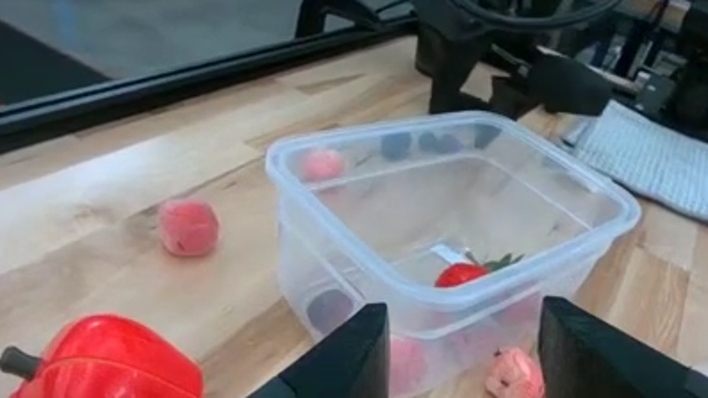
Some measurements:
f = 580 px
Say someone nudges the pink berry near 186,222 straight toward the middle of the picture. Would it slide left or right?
Right.
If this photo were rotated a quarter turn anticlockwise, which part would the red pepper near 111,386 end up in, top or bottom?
Bottom.
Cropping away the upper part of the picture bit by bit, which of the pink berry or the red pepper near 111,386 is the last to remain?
The red pepper.
